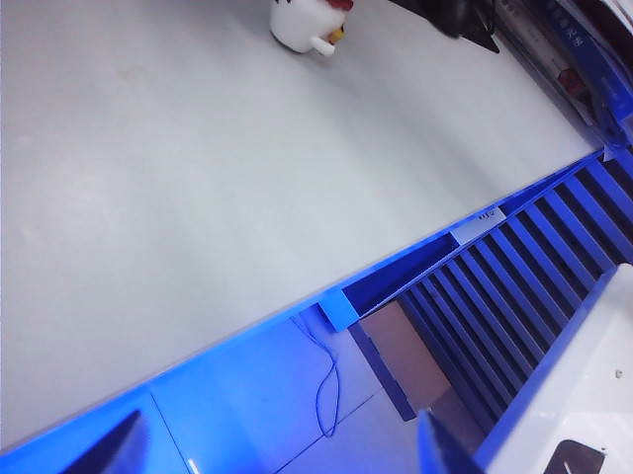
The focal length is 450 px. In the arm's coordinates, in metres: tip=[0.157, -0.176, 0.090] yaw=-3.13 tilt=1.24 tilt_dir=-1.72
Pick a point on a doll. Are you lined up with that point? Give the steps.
Doll: pixel (302, 22)
Spot straight below the gripper: below the image
Offset right in the image ≈ 0.006 m
Offset up in the image ≈ 0.265 m
Image right, in the arm's axes = (cos(yaw), sin(yaw)) = (cos(-3.13), sin(-3.13)) = (-1.000, -0.012)
Image up, in the arm's axes = (-sin(yaw), cos(yaw)) = (0.012, -1.000)
Move = offset right × image right + offset up × image up = 0.006 × (-1.000, -0.012) + 0.265 × (0.012, -1.000) = (-0.003, -0.265) m
New position = tip + move = (0.157, -0.176) + (-0.003, -0.265) = (0.154, -0.441) m
Distance to move = √((-0.003)² + (-0.265)²) = 0.265 m
Lined up (within 0.02 m)? 0.265 ≥ 0.02, so no
